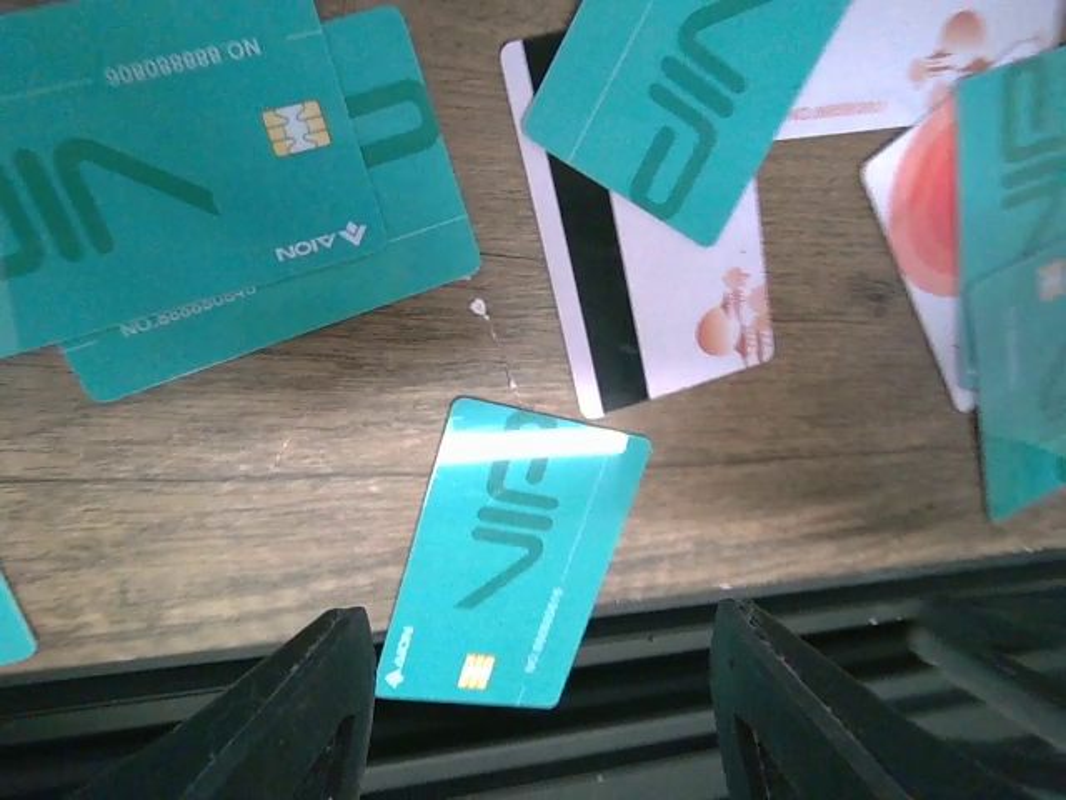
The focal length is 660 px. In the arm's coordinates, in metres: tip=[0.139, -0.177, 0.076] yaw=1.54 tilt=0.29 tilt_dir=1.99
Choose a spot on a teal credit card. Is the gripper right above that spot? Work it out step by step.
Teal credit card: at (530, 492)
Going straight down, the gripper lands at: (468, 465)
Error right in the picture ≈ 0.016 m
Error up in the picture ≈ -0.009 m
Picture right, in the arm's axes = (cos(yaw), sin(yaw)) = (cos(1.54), sin(1.54)) = (0.031, 1.000)
Picture up, in the arm's axes = (-sin(yaw), cos(yaw)) = (-1.000, 0.031)
Move = error right × picture right + error up × picture up = 0.016 × (0.031, 1.000) + (-0.009) × (-1.000, 0.031) = (0.009, 0.016) m
Goal = tip + move = (0.139, -0.177) + (0.009, 0.016) = (0.148, -0.161) m
Distance to move = √(0.009² + 0.016²) = 0.018 m
Lined up (within 0.02 m)? 0.018 < 0.02, so yes
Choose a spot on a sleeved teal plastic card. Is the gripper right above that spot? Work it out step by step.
Sleeved teal plastic card: at (1011, 107)
Going straight down, the gripper lands at: (468, 465)
Error right in the picture ≈ 0.143 m
Error up in the picture ≈ 0.084 m
Picture right, in the arm's axes = (cos(yaw), sin(yaw)) = (cos(1.54), sin(1.54)) = (0.031, 1.000)
Picture up, in the arm's axes = (-sin(yaw), cos(yaw)) = (-1.000, 0.031)
Move = error right × picture right + error up × picture up = 0.143 × (0.031, 1.000) + 0.084 × (-1.000, 0.031) = (-0.080, 0.146) m
Goal = tip + move = (0.139, -0.177) + (-0.080, 0.146) = (0.059, -0.031) m
Distance to move = √((-0.080)² + 0.146²) = 0.166 m
Lined up (within 0.02 m)? 0.166 ≥ 0.02, so no
